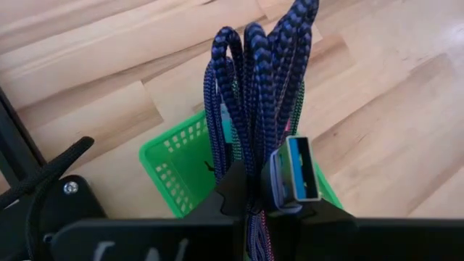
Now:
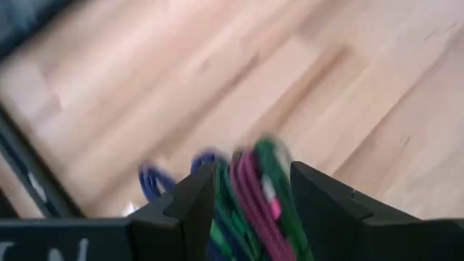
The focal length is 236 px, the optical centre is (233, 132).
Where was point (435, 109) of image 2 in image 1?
[388, 119]
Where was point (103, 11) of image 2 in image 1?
out of view
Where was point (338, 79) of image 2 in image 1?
[329, 67]
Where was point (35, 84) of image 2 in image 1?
out of view
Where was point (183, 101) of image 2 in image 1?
[180, 29]
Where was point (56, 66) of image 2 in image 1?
out of view
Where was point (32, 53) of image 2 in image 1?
out of view
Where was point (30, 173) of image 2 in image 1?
out of view
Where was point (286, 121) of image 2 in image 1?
hidden
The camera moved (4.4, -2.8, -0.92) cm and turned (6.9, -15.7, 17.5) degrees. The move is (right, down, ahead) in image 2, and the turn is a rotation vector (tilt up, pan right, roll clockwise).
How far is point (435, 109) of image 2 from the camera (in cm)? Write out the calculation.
Same point in image 1: (388, 119)
Lens distortion: small
With the camera's turn undone = (388, 119) rotated by (-6.9, 15.7, -17.5) degrees = (489, 78)
Parallax in x = 489 - 435 = 54 px
Pixels from centre = 489 - 233 = 256 px
Depth = (focal length * move right - pixels from centre * move ahead) / parallax = (236 * 4.4 - 256 * (-0.92)) / 54 = (1038.4 - (-235.52)) / 54 = 1273.92 / 54 = 23.6 cm
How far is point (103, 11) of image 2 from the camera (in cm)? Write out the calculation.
Same point in image 1: out of view, so can't triangulate
Estimated depth: about 30.1 cm
